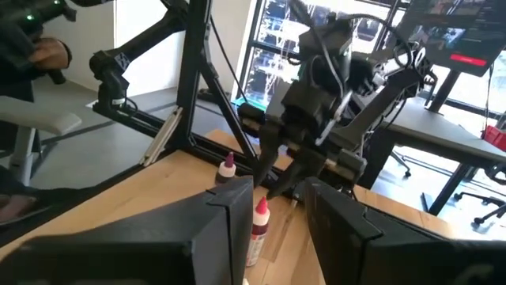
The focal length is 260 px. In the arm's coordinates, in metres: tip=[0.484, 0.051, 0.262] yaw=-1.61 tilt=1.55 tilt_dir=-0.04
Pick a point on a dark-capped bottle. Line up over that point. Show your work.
Dark-capped bottle: at (228, 168)
Spot straight below the gripper: below the image
Offset right in the image ≈ -0.024 m
Offset up in the image ≈ 0.293 m
Image right, in the arm's axes = (cos(yaw), sin(yaw)) = (cos(-1.61), sin(-1.61)) = (-0.039, -0.999)
Image up, in the arm's axes = (-sin(yaw), cos(yaw)) = (0.999, -0.039)
Move = offset right × image right + offset up × image up = -0.024 × (-0.039, -0.999) + 0.293 × (0.999, -0.039) = (0.294, 0.013) m
New position = tip + move = (0.484, 0.051) + (0.294, 0.013) = (0.778, 0.064) m
Length of the move = √(0.294² + 0.013²) = 0.294 m
Lined up before moving (within 0.02 m)? 0.294 ≥ 0.02, so no
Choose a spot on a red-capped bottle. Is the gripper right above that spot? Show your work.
Red-capped bottle: at (258, 226)
Spot straight below the gripper: below the image
Offset right in the image ≈ 0.037 m
Offset up in the image ≈ 0.191 m
Image right, in the arm's axes = (cos(yaw), sin(yaw)) = (cos(-1.61), sin(-1.61)) = (-0.039, -0.999)
Image up, in the arm's axes = (-sin(yaw), cos(yaw)) = (0.999, -0.039)
Move = offset right × image right + offset up × image up = 0.037 × (-0.039, -0.999) + 0.191 × (0.999, -0.039) = (0.189, -0.044) m
New position = tip + move = (0.484, 0.051) + (0.189, -0.044) = (0.673, 0.007) m
Length of the move = √(0.189² + (-0.044)²) = 0.194 m
Lined up (within 0.02 m)? 0.194 ≥ 0.02, so no
